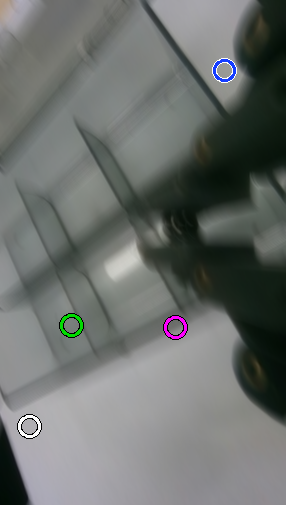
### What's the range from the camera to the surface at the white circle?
21.0 cm

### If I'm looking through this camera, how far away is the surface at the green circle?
18.7 cm

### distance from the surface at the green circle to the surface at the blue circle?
18.4 cm

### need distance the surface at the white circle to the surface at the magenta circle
16.0 cm

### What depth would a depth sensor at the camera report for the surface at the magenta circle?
15.3 cm

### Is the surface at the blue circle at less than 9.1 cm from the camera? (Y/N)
N

